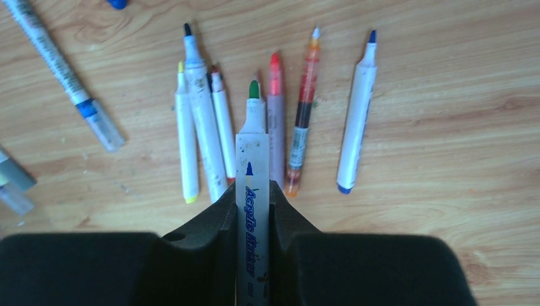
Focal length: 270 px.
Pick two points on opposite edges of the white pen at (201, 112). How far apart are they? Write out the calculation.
Actual size ≈ 1.5 cm
Edge pixels: (192, 114), (213, 110)
Size in pixels = √((213 - 192)² + (114 - 110)²) = 21 px
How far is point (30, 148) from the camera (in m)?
0.236
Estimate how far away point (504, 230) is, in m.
0.213
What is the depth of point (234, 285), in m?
0.094
